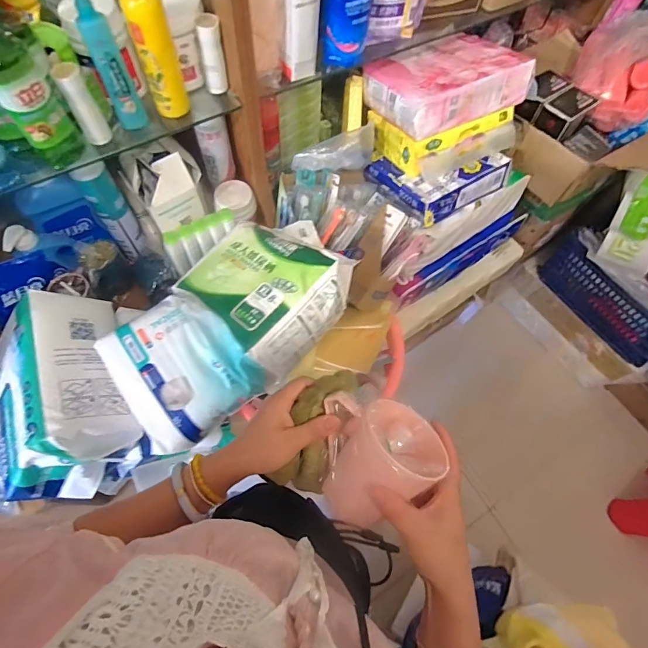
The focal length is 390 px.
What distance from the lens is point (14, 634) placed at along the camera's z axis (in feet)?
0.51

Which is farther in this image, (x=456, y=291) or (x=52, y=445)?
(x=456, y=291)

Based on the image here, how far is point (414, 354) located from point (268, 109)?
1188 mm

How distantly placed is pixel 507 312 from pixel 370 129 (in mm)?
1049

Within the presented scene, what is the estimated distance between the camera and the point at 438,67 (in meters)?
0.86

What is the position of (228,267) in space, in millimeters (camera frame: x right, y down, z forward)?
(-185, -108, 737)

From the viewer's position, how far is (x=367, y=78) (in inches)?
35.69

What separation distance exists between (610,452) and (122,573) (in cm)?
170.5

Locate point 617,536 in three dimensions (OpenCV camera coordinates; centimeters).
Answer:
(99.0, 71.9, 136.4)

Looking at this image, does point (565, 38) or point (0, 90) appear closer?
point (0, 90)

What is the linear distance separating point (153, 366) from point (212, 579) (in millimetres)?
488

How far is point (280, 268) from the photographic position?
0.72m

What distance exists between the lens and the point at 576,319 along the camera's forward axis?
1436 millimetres

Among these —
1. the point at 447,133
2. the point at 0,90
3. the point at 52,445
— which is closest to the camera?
the point at 0,90

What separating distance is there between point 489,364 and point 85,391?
149.8 cm

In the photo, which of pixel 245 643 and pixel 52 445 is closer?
pixel 245 643

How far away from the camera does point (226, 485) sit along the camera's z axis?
388mm

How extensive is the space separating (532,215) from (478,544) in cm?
106.3

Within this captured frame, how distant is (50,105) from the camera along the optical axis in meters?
0.55

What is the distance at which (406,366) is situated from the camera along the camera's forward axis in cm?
169.5

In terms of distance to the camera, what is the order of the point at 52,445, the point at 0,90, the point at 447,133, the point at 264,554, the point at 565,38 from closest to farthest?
the point at 264,554
the point at 0,90
the point at 52,445
the point at 447,133
the point at 565,38

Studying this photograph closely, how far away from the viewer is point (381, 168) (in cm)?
98.4

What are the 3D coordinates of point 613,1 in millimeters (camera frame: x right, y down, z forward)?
(793, -885, 1095)
